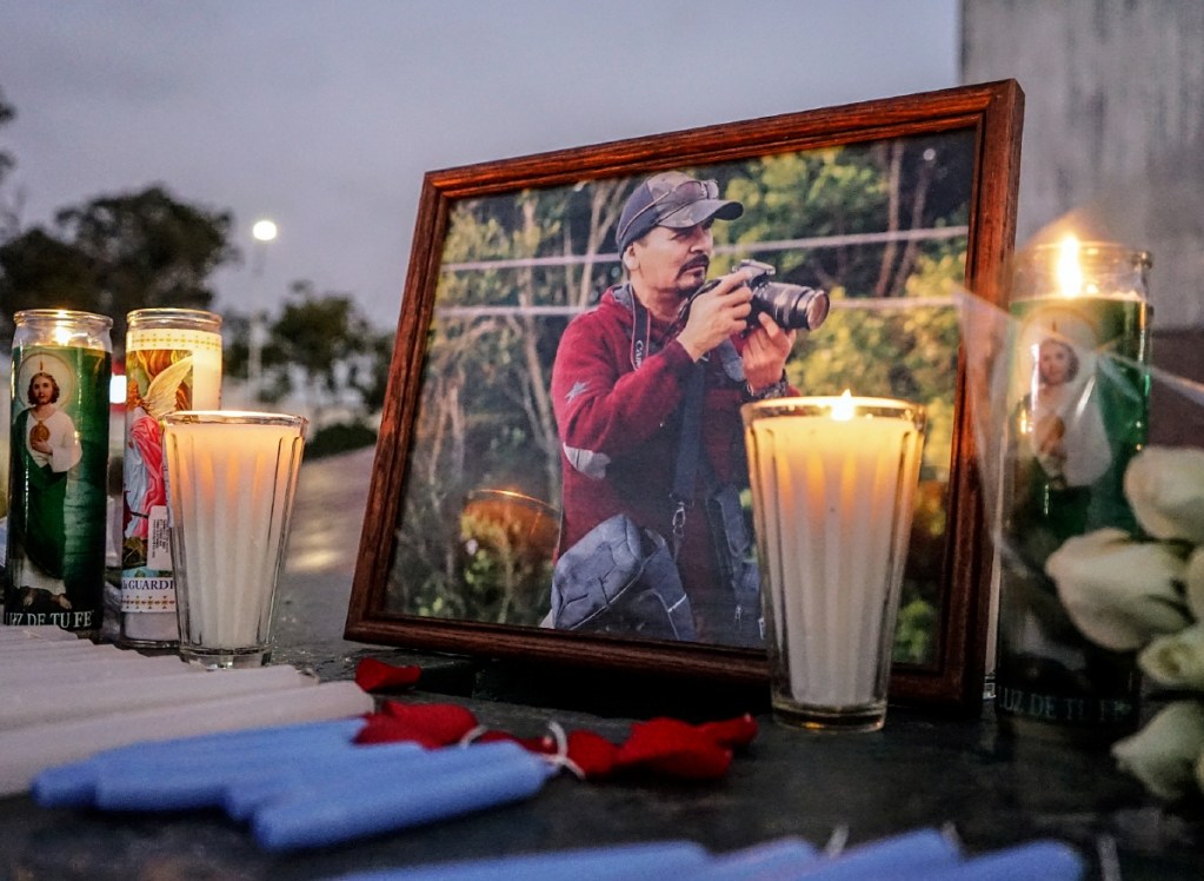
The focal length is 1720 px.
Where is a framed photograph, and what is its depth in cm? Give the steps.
Position in the image: (616, 457)
Endpoints: (351, 602), (1015, 167)
Size in pixels = √((1015 - 351)² + (602 - 167)²) = 794 px
Real size ≈ 36.0 cm
Depth = focal length × real size / size in pixels = 1720 × 36.0 / 794 = 78.0 cm
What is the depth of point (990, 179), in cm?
71.9
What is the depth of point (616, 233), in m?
0.814
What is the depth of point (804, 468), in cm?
64.7
